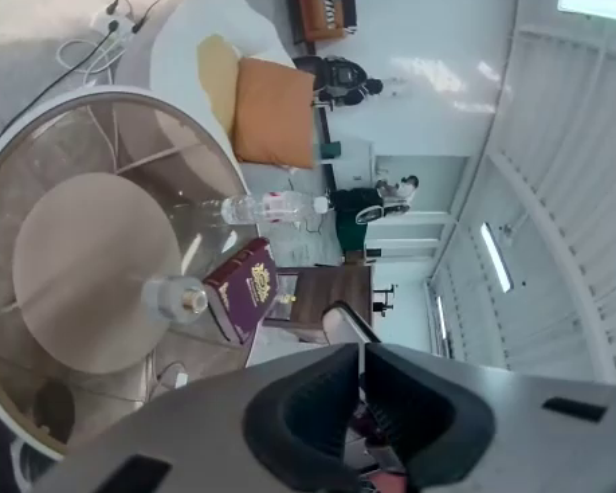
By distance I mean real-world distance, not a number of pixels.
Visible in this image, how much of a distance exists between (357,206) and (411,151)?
1340 mm

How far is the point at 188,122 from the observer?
1.143 ft

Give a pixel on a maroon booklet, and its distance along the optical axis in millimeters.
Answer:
(246,285), 467 millimeters

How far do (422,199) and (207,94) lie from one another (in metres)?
4.191

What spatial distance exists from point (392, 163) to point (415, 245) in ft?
8.512

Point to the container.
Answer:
[173, 297]

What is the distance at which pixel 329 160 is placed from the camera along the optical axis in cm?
294.1

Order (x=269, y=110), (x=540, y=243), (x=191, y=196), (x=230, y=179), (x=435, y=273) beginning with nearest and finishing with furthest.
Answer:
(x=230, y=179)
(x=191, y=196)
(x=269, y=110)
(x=540, y=243)
(x=435, y=273)

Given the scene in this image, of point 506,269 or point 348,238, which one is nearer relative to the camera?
point 506,269

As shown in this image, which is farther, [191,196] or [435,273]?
[435,273]

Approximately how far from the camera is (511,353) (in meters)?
1.845

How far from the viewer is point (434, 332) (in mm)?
4225

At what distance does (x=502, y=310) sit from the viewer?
7.262 ft

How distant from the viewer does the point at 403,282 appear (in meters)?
5.146

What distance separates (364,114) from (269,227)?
238.4 cm

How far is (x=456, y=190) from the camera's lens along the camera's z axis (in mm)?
3282

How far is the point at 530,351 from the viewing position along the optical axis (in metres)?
1.461

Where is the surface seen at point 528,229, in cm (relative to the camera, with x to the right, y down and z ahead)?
(279.9, -22.2, 164.0)

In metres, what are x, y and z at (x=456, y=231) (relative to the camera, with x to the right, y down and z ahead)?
(3.386, -0.339, 3.817)
